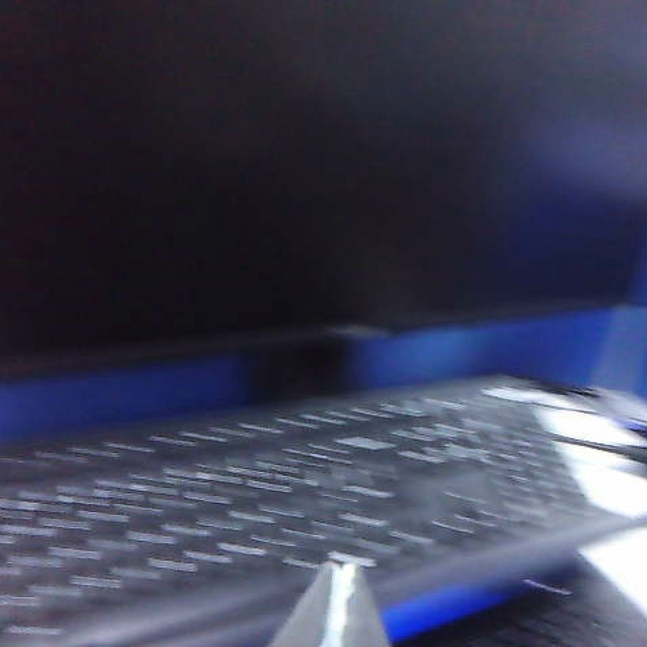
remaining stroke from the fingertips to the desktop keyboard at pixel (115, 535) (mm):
179
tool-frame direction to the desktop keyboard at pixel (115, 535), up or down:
down
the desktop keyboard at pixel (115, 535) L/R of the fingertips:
left
